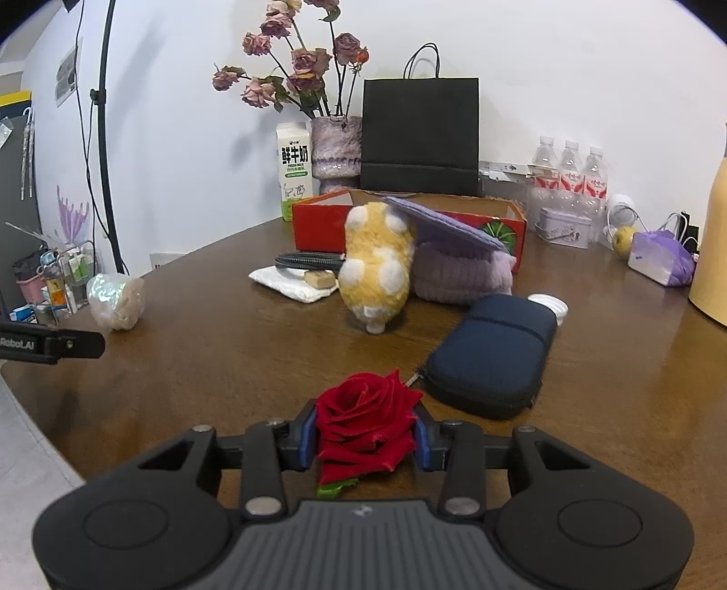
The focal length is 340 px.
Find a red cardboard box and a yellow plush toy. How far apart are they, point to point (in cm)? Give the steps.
Red cardboard box: pixel (319, 218), depth ≈ 46.7 cm
Yellow plush toy: pixel (380, 236), depth ≈ 25.8 cm
Offset across the image ≈ 11.6 cm
Depth offset = 46.7 - 25.8 = 20.9 cm
Straight-line distance = √(offset across the image² + depth offset²) = √(11.6² + 20.9²) = 23.9 cm
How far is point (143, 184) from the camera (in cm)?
106.4
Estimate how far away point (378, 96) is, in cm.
60.8
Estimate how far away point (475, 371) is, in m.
0.192
